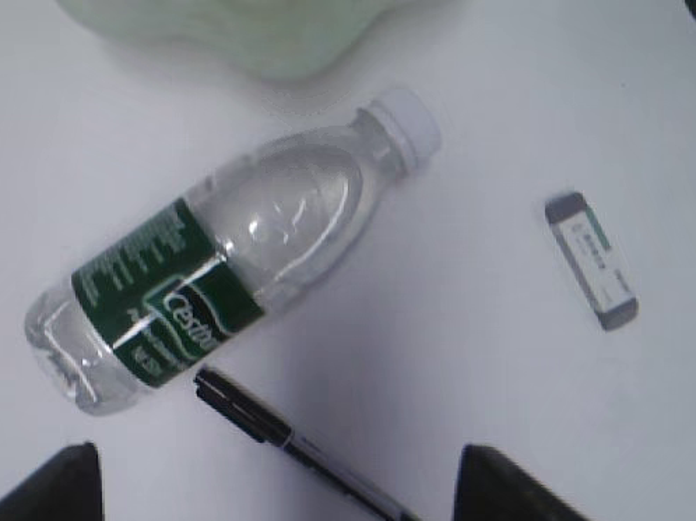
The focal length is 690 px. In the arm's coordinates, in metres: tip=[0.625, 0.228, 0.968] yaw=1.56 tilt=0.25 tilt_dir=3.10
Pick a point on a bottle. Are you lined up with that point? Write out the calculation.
Bottle: pixel (228, 254)
Where the gripper would land: (265, 332)
Offset right in the picture ≈ -0.014 m
Offset up in the picture ≈ 0.037 m
Picture right, in the arm's axes = (cos(yaw), sin(yaw)) = (cos(1.56), sin(1.56)) = (0.011, 1.000)
Picture up, in the arm's axes = (-sin(yaw), cos(yaw)) = (-1.000, 0.011)
Move = offset right × picture right + offset up × picture up = -0.014 × (0.011, 1.000) + 0.037 × (-1.000, 0.011) = (-0.037, -0.014) m
Target = tip + move = (0.625, 0.228) + (-0.037, -0.014) = (0.588, 0.214) m
Length of the move = √((-0.037)² + (-0.014)²) = 0.040 m
Lined up (within 0.02 m)? 0.040 ≥ 0.02, so no
